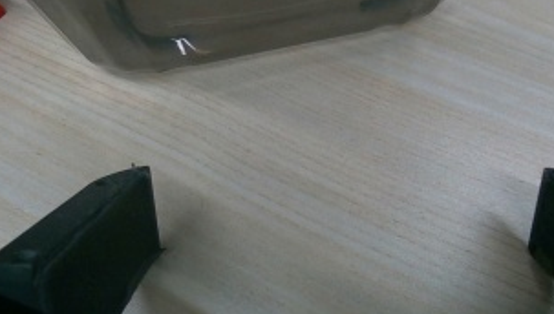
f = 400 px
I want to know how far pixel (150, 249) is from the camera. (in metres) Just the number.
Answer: 0.089
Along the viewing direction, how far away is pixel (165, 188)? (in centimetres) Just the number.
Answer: 10.8
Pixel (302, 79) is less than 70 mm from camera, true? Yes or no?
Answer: no
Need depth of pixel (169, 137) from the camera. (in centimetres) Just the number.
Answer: 11.5
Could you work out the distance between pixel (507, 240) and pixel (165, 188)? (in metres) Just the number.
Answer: 0.089
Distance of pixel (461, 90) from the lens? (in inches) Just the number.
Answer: 4.5
